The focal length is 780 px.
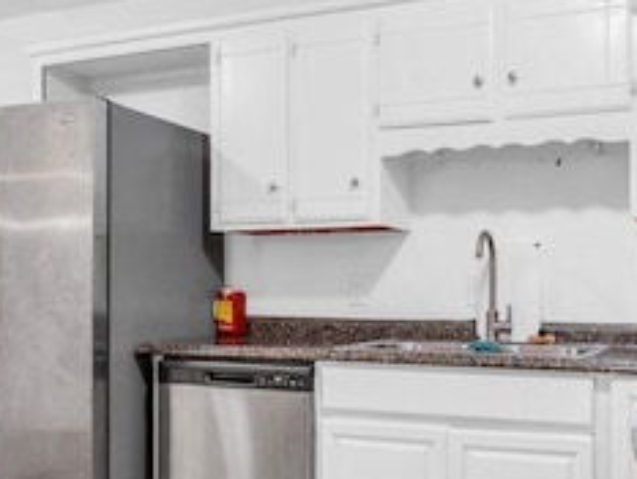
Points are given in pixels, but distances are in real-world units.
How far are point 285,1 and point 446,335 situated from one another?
1.65 meters

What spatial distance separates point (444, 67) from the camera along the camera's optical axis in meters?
2.84

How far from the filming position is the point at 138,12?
13.0 feet

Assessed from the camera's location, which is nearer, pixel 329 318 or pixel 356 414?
pixel 356 414

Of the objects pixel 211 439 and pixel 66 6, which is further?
pixel 66 6

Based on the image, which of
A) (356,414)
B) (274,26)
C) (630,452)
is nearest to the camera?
(630,452)

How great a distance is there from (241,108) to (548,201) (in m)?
1.28

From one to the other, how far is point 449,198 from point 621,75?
0.84m

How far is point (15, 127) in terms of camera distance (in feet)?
10.0

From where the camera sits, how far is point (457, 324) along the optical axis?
3.06 meters

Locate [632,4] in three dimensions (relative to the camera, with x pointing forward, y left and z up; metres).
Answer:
(2.55, -1.05, 0.78)

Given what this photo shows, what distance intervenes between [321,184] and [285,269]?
55 centimetres

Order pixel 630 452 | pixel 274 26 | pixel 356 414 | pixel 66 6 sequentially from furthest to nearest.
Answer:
pixel 66 6 → pixel 274 26 → pixel 356 414 → pixel 630 452

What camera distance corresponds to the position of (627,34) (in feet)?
8.40

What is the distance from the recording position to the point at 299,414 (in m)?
2.69

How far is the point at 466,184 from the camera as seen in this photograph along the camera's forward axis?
3099 millimetres

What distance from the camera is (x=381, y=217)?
299 cm

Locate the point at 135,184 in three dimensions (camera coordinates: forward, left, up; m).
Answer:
(3.04, 0.67, 0.20)

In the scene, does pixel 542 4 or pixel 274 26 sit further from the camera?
pixel 274 26

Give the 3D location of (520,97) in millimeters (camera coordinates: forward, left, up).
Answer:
(2706, -719, 493)

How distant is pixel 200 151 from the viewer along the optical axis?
3428 mm

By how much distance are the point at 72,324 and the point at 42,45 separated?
5.31 feet

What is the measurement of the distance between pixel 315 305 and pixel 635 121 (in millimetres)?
1525
